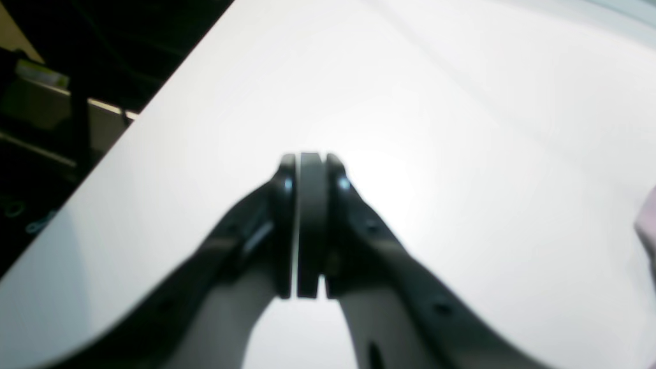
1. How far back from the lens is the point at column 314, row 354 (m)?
0.247
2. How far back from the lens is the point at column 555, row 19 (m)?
0.519
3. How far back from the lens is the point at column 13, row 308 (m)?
0.248
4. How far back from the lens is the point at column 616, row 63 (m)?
0.469
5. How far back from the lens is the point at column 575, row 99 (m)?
0.422
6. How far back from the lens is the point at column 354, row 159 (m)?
0.354
